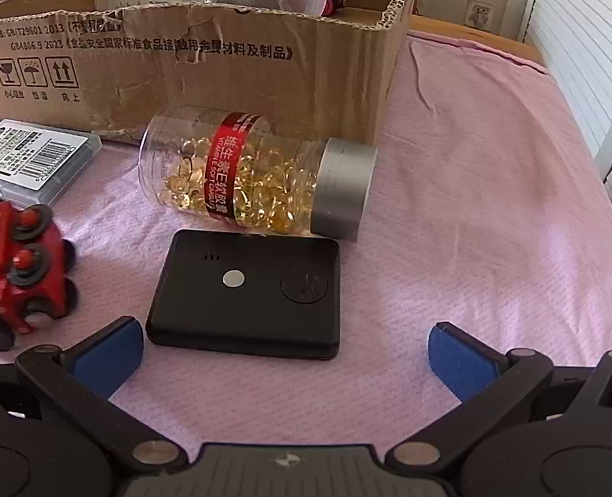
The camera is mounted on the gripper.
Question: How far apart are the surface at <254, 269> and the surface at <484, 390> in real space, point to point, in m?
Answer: 0.105 metres

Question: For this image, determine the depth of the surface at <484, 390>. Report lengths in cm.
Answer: 7.8 centimetres

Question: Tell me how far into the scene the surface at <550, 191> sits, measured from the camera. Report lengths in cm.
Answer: 21.2 centimetres

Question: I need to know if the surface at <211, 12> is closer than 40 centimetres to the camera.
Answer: yes

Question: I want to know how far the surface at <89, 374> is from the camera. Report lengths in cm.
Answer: 10.0 centimetres

